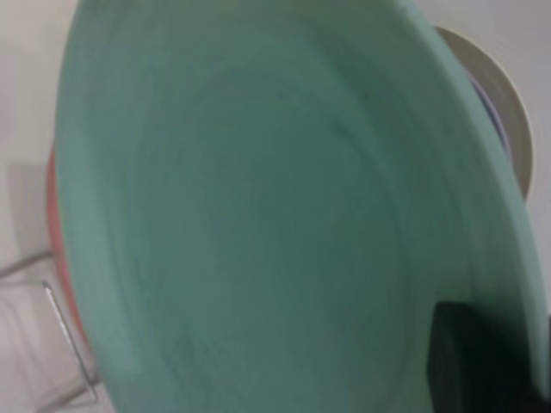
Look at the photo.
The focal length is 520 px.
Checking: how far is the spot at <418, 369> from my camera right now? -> I'd say 153 mm.
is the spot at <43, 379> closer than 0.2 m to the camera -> nope
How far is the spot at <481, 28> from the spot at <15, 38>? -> 357 mm or so.
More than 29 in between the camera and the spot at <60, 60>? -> nope
